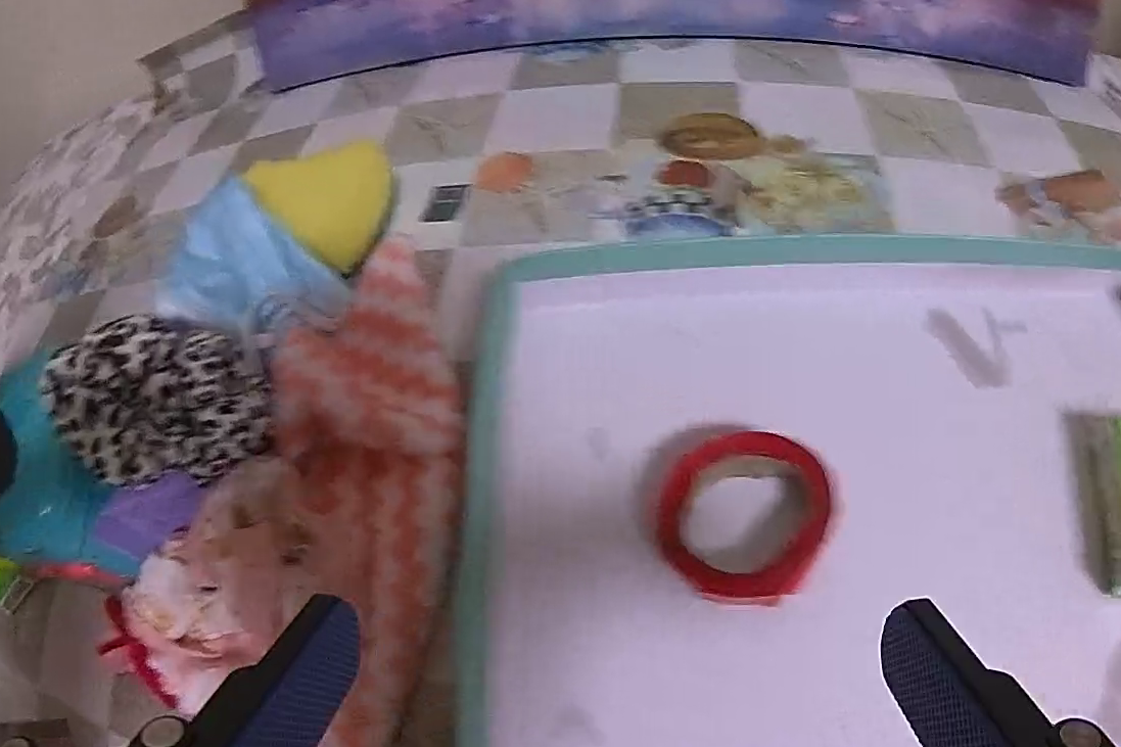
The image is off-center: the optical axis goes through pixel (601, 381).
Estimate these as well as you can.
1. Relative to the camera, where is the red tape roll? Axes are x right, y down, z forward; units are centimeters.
(4.8, 4.8, 17.6)
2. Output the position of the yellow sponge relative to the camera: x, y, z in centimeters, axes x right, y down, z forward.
(-13.0, -10.2, 25.9)
